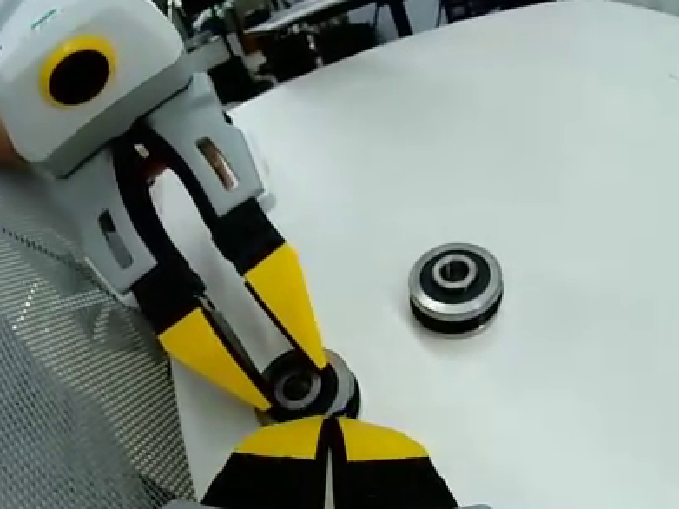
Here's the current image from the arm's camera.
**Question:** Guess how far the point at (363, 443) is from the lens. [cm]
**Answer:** About 9.0 centimetres

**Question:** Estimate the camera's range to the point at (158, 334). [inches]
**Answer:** About 4.8 inches

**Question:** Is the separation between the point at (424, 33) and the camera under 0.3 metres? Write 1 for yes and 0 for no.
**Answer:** 0

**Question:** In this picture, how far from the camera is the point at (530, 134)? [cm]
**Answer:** About 25.1 centimetres

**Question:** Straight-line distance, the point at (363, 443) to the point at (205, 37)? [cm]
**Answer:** About 332.3 centimetres

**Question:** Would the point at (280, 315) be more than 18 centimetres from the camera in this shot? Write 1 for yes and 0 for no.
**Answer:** 0

